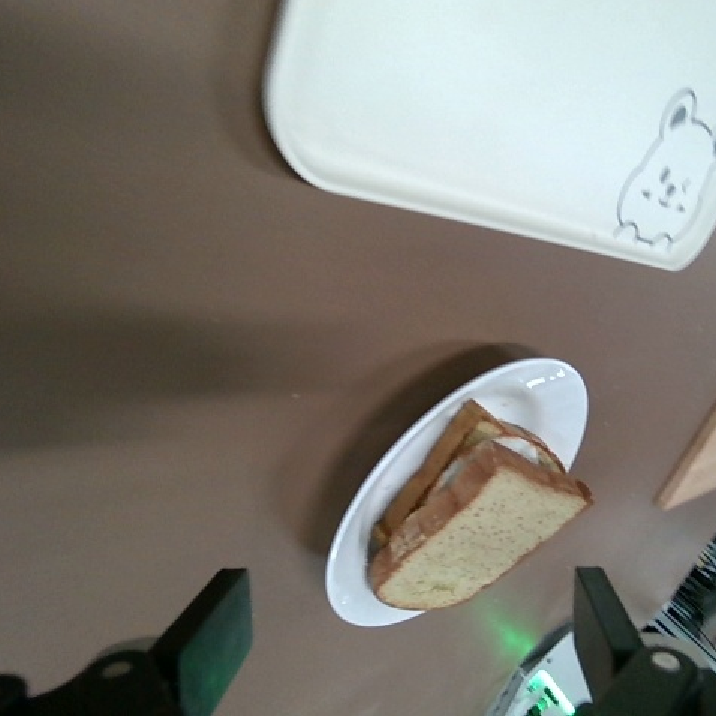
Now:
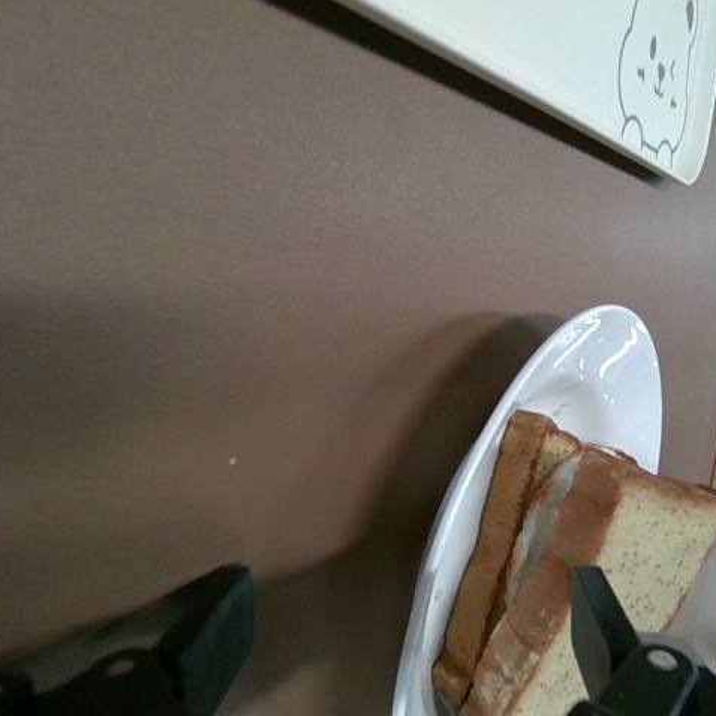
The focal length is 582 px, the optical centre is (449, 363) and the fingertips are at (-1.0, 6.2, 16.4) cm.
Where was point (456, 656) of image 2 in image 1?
[388, 524]
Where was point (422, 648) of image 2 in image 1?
[366, 511]
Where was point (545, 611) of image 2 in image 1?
[437, 517]
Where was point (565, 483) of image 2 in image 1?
[476, 452]
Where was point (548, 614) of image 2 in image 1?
[438, 519]
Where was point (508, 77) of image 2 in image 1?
[510, 215]
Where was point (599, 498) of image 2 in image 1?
[485, 469]
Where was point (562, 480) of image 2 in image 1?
[477, 450]
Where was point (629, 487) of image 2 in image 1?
[504, 469]
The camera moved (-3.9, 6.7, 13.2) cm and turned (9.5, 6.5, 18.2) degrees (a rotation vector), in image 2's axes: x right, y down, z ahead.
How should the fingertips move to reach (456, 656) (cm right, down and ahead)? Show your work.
Same point in image 1: (388, 524)
Lens distortion: small
Corrected for the turn = (388, 524) rotated by (-9.5, -6.5, -18.2) degrees = (389, 659)
Shift in x = 389 − 456 = -67 px
Pixels from centre = 389 − 449 = -60 px
Depth = (focal length × move right − pixels from centre × move ahead) ÷ shift = (582 × (-3.9) − (-60) × 13.2) ÷ (-67) = (-2269.8 − (-792)) ÷ (-67) = -1477.8 ÷ (-67) = 22.1 cm
Right of the camera = (x − centre x) × depth ÷ focal length = (456 − 449) × 22.1 ÷ 582 = 0.3 cm
Down from the camera = (y − centre y) × depth ÷ focal length = (656 − 363) × 22.1 ÷ 582 = 11.1 cm
From the fingertips = (right, down, depth) − fingertips = (0.3, 11.1, 22.1) − (-1.0, 6.2, 16.4) = (1.3, 4.9, 5.7) cm
Is that point where the fingertips would close? no
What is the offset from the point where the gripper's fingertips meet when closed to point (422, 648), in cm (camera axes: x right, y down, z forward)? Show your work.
Same point in image 1: (366, 511)
Lens distortion: small
Corrected for the turn = (366, 511) rotated by (-9.5, -6.5, -18.2) degrees = (362, 653)
Shift in x = 362 − 422 = -60 px
Pixels from centre = 362 − 449 = -87 px
Depth = (focal length × move right − pixels from centre × move ahead) ÷ shift = (582 × (-3.9) − (-87) × 13.2) ÷ (-60) = (-2269.8 − (-1148.4)) ÷ (-60) = -1121.4 ÷ (-60) = 18.7 cm
Right of the camera = (x − centre x) × depth ÷ focal length = (422 − 449) × 18.7 ÷ 582 = -0.9 cm
Down from the camera = (y − centre y) × depth ÷ focal length = (648 − 363) × 18.7 ÷ 582 = 9.2 cm
From the fingertips = (right, down, depth) − fingertips = (-0.9, 9.2, 18.7) − (-1.0, 6.2, 16.4) = (0.1, 3.0, 2.3) cm
Is that point where the fingertips would close? no
